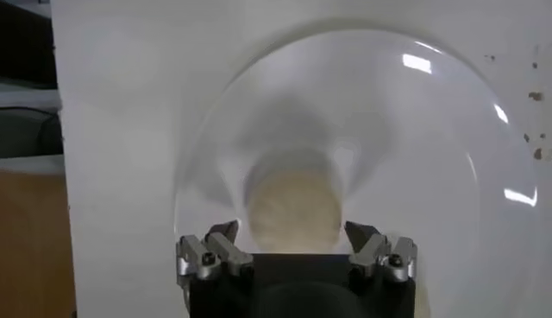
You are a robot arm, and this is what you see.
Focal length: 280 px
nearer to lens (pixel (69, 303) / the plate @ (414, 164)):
the plate @ (414, 164)
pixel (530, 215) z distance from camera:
10.4 in
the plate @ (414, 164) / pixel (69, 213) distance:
12.4 in
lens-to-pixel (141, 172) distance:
9.8 in
